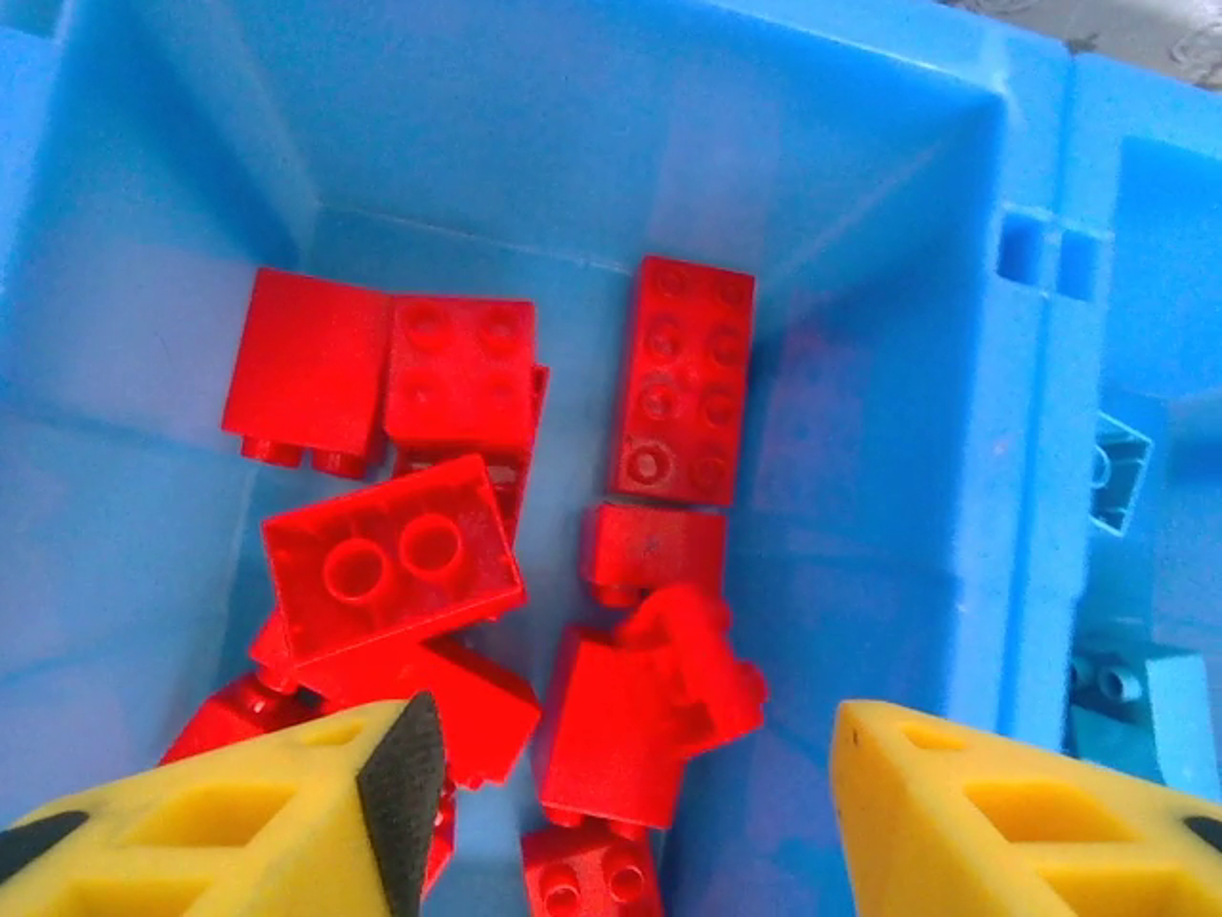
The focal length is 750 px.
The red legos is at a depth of 19.4 cm.
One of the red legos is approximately 3.2 cm in width.
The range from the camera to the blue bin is 12.6 cm.
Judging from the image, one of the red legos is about 6.3 cm long.
